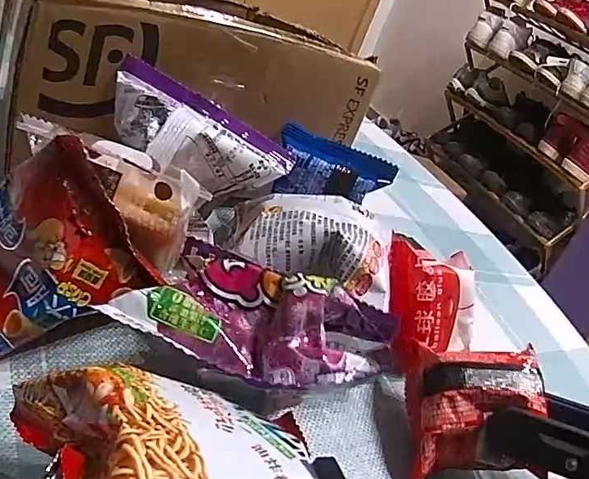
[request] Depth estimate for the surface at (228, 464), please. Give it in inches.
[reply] 3.8 inches.
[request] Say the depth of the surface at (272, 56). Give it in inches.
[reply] 12.6 inches.
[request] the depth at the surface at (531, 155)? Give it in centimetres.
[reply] 238.0 centimetres.
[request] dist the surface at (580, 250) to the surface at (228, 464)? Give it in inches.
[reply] 87.5 inches.
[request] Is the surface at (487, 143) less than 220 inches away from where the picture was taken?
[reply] Yep.
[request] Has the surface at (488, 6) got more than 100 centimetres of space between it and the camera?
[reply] Yep.
